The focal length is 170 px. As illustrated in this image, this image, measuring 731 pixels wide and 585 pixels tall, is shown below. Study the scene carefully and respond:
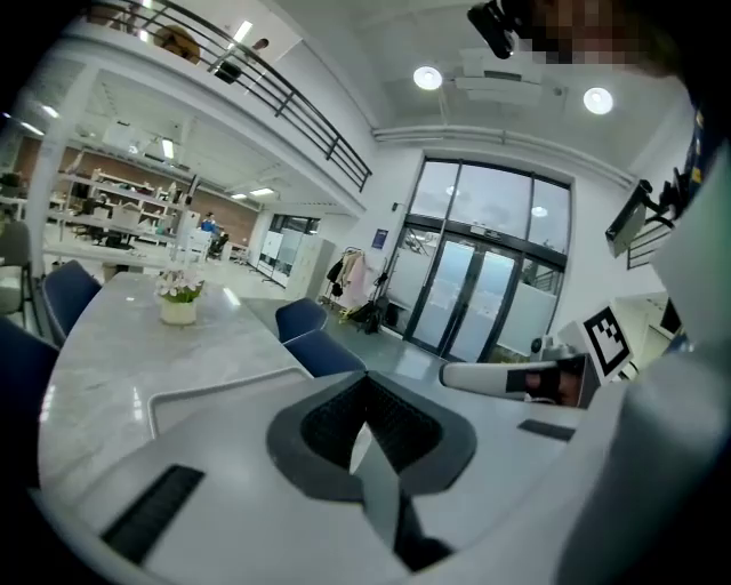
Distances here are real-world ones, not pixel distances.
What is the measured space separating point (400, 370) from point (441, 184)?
408.2 cm

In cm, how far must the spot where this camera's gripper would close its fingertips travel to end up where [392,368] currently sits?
253.3

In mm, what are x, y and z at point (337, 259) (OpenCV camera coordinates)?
(-691, -814, 4399)

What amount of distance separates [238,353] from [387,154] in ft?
17.505

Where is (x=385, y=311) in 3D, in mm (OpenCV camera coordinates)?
(458, 433, 3695)

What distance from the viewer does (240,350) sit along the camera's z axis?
468 millimetres

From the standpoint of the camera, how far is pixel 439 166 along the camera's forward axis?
11.688 ft

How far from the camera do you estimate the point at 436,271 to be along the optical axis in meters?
3.470

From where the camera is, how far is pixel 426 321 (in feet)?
11.466

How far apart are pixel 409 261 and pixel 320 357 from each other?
11.438 ft

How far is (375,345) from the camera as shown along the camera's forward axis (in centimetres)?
297.2

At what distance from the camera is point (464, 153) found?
3037mm

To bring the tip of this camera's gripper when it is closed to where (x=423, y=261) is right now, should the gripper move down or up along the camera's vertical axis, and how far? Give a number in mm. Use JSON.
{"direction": "up", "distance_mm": 709}

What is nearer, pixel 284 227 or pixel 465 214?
pixel 465 214

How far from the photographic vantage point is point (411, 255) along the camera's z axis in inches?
146.79

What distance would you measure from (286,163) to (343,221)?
2.252 meters

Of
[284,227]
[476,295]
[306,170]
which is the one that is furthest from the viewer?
[284,227]

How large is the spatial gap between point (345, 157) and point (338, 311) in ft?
11.767

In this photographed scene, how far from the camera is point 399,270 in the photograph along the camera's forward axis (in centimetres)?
382.5

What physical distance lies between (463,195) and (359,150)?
270.3cm

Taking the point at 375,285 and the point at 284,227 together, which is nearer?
the point at 375,285

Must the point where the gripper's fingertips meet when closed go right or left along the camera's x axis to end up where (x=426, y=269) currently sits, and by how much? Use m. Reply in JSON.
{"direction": "right", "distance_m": 1.321}

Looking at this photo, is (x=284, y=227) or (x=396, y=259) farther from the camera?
(x=284, y=227)

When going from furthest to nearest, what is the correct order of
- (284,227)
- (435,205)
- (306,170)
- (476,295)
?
(284,227), (435,205), (476,295), (306,170)

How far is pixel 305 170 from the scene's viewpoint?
2.592 m

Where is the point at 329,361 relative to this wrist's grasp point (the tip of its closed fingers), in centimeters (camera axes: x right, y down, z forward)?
(-12.5, 18.5, 44.5)

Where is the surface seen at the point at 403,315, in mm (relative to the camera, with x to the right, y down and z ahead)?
(862, 537, 3697)
